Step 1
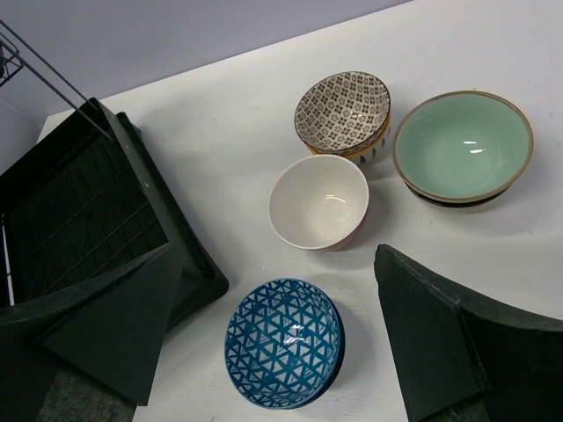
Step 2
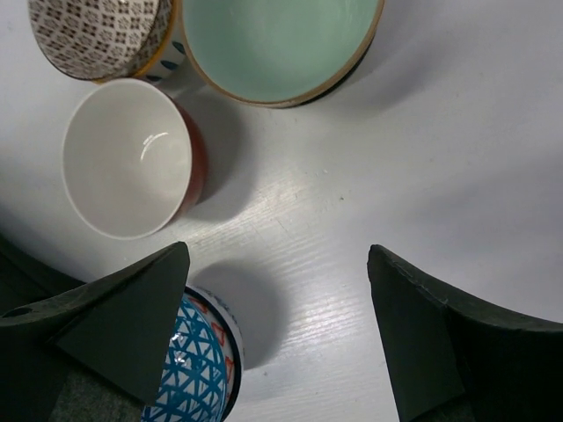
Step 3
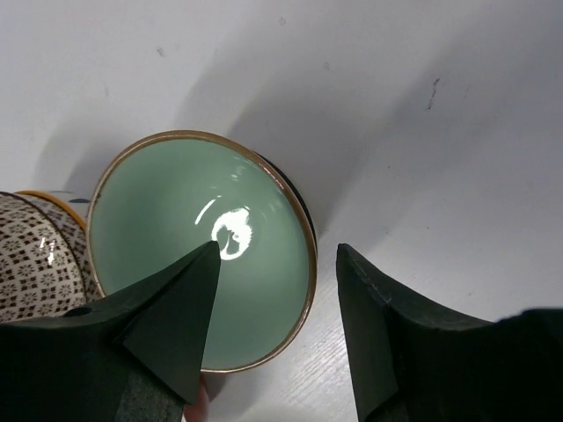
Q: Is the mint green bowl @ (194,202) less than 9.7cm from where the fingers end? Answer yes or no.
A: yes
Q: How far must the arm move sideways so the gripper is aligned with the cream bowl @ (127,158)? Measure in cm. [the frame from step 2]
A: 13cm left
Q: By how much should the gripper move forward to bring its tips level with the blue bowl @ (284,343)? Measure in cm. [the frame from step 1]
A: 4cm
